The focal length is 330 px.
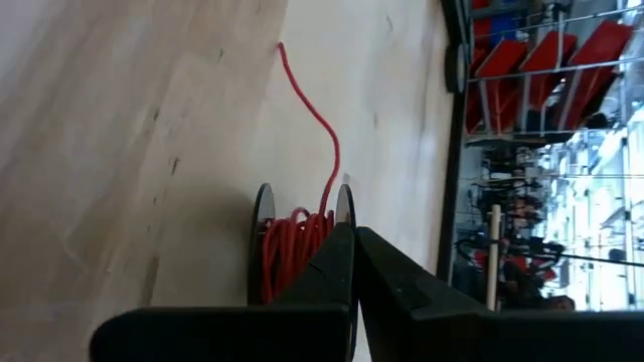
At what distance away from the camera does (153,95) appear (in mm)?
105

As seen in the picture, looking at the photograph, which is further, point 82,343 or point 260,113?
point 260,113

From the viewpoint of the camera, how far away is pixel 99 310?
0.093 m

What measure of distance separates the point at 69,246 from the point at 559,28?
10.920 ft

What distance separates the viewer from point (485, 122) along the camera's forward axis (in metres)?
3.471

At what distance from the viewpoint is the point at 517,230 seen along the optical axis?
328.7 cm

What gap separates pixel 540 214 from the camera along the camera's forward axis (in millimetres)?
3250

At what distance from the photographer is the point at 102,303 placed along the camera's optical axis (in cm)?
9.4

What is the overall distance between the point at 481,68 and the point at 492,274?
168.3cm

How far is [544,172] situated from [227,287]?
402.3 cm

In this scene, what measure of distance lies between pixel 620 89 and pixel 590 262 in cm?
150.3

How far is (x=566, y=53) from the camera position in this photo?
2.498m

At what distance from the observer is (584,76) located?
2484 millimetres

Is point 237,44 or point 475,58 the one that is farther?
point 475,58

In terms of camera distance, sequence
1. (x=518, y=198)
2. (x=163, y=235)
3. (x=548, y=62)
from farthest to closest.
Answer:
1. (x=518, y=198)
2. (x=548, y=62)
3. (x=163, y=235)

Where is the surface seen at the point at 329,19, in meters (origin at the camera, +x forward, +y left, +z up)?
(0.199, -0.004, 0.100)

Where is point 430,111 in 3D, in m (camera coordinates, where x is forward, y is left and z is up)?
(0.430, -0.141, 0.095)

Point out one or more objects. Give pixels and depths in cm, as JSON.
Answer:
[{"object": "spool", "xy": [292, 250], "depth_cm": 12.2}]
